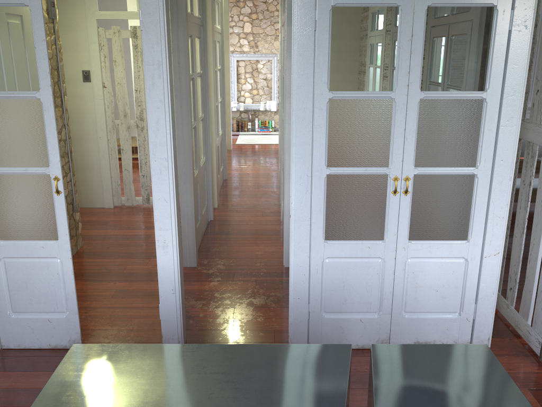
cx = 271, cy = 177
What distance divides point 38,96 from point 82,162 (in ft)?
10.4

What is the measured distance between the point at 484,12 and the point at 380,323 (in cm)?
190

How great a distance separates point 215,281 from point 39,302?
1.37 m

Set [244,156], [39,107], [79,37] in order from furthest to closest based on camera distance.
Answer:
[244,156] → [79,37] → [39,107]

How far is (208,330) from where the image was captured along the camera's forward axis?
3.19 metres

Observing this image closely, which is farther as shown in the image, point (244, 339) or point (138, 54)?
point (138, 54)

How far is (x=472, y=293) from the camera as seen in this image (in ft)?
9.46

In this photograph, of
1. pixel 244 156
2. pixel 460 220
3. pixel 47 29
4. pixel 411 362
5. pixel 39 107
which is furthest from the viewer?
pixel 244 156

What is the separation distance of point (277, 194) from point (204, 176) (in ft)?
4.85

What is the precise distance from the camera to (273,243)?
4.64 meters

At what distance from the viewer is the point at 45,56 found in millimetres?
2524

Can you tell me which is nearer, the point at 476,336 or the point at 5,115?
the point at 5,115

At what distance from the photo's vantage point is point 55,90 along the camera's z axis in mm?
4002

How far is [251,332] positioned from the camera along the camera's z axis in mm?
3163

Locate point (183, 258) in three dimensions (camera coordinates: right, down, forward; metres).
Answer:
(-0.77, 0.71, 4.11)

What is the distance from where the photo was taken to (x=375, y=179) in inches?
107

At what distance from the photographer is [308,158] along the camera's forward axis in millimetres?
2656

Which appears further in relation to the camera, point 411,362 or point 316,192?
point 316,192

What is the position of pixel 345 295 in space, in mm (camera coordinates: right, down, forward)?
(460, 734, 2900)

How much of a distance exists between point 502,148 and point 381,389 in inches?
63.4

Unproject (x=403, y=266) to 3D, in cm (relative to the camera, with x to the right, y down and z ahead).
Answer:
(80, 54, 284)

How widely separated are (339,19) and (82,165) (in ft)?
13.5

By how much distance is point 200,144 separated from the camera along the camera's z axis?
5.07 meters
